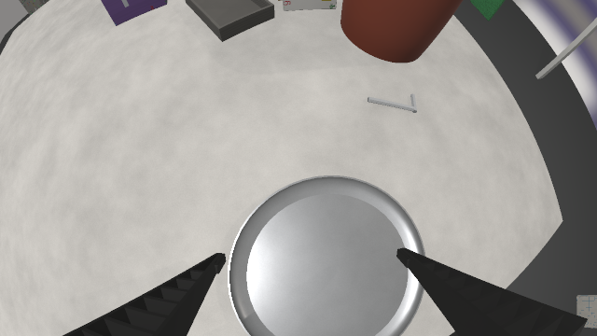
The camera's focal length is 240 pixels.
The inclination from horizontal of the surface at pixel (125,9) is 90°.
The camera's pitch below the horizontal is 72°.
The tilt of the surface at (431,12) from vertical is 2°.
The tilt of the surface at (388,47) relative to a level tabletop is 85°.
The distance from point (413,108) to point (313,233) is 0.143 meters.
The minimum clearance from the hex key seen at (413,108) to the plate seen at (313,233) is 0.076 meters.
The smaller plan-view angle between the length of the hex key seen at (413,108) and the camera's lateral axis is 7°.
